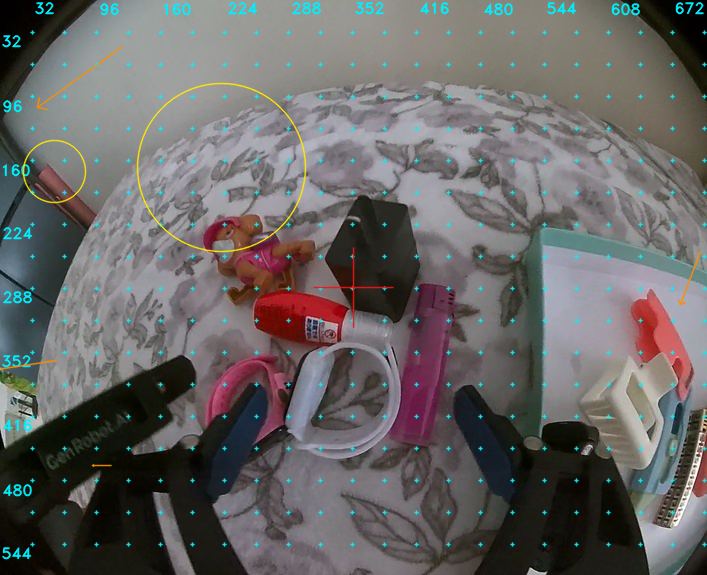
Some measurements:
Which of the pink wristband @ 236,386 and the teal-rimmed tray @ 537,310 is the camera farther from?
The pink wristband.

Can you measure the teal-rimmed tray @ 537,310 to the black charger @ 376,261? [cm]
7.9 centimetres.

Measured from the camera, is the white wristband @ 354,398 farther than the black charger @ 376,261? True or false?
True.

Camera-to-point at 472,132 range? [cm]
18.9 centimetres.

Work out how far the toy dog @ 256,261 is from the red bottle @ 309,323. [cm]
5.7 centimetres.

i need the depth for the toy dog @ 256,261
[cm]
15.6 centimetres.

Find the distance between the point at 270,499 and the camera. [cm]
12.1 centimetres.

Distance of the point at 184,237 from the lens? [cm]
22.5 centimetres.

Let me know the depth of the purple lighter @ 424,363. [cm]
12.5 centimetres.

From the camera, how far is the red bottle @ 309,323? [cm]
13.3 centimetres.

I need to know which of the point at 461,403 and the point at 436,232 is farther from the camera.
The point at 436,232.

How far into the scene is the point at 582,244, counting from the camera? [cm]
10.9 centimetres.

